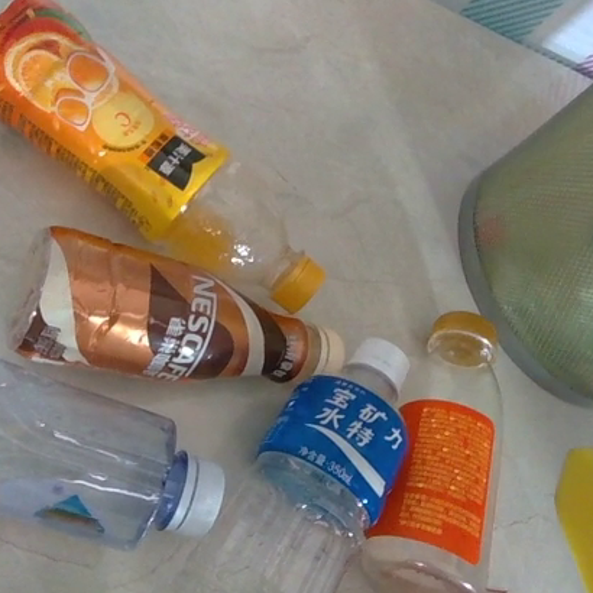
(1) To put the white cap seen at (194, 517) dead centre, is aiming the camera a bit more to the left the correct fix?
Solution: Yes
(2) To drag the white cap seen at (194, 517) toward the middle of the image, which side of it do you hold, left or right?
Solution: Right
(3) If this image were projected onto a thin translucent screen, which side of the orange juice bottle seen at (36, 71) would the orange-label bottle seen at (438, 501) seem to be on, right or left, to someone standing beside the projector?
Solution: Right
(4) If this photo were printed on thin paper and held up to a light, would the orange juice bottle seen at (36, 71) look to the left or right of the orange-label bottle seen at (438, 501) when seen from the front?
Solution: Left
